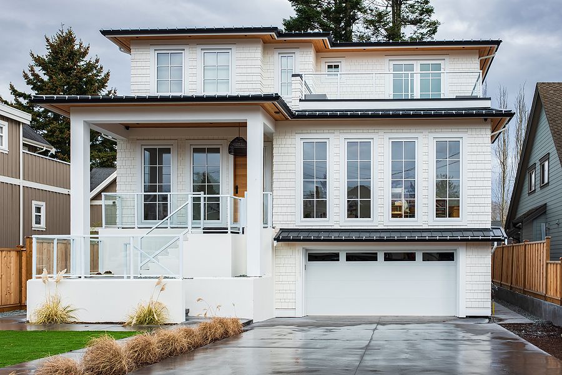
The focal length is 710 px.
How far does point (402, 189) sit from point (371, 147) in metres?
1.47

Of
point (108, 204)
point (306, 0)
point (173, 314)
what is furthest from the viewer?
point (306, 0)

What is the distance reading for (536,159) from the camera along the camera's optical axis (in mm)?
28375

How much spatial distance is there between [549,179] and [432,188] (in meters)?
8.62

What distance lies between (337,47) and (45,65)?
25.3 m

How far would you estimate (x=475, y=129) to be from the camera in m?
20.0

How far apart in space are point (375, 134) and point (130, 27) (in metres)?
8.24

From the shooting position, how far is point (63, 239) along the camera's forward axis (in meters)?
17.1

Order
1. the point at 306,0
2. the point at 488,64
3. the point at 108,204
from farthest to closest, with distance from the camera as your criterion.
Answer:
the point at 306,0 > the point at 488,64 > the point at 108,204

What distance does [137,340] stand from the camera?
445 inches

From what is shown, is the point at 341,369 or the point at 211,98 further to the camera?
the point at 211,98

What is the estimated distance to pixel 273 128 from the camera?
20000 millimetres

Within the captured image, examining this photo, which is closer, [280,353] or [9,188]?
[280,353]

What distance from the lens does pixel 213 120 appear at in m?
18.4

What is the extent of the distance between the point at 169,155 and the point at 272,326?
6.60 m

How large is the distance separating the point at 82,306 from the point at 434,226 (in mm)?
9722

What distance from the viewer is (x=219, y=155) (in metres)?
21.0

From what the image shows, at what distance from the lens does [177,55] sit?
22078 mm

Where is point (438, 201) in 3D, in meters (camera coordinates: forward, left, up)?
(20.05, -4.41, -0.39)

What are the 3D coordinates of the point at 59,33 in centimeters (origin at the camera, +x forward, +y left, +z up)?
(4272, 1329, 922)

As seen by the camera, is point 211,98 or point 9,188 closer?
point 211,98

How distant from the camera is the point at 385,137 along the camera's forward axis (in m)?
20.3

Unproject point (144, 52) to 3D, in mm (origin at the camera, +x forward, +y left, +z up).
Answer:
(22047, 4216, 4177)
